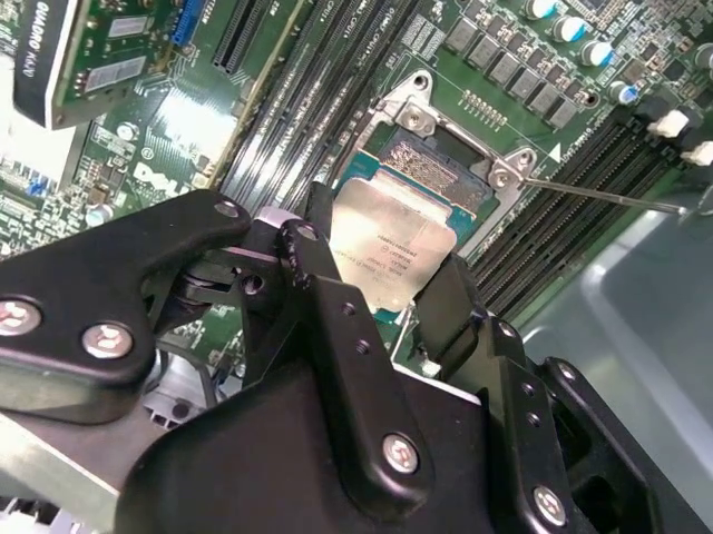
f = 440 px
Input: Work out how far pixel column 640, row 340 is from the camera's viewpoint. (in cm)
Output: approximately 17.5 centimeters
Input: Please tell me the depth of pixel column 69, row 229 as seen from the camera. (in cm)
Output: approximately 21.3 centimeters
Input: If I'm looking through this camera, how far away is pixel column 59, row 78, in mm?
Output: approximately 112 millimeters
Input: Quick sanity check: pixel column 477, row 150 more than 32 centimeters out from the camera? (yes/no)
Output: no
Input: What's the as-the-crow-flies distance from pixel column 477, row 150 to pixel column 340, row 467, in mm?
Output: approximately 155 millimeters
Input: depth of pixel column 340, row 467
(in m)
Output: approximately 0.062 meters
